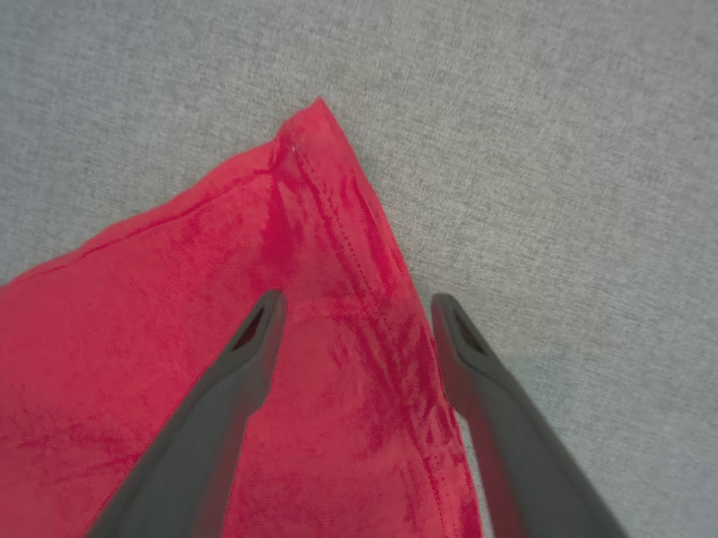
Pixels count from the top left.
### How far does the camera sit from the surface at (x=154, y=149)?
128 millimeters.

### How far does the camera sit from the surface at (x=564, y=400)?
146 millimeters.

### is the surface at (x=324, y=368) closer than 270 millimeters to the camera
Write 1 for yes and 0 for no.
1

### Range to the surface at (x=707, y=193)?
136 millimeters.

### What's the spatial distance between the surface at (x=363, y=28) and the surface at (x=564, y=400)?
158 millimeters.

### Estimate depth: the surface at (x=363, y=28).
126 millimeters.

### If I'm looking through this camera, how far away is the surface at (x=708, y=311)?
142 millimeters.

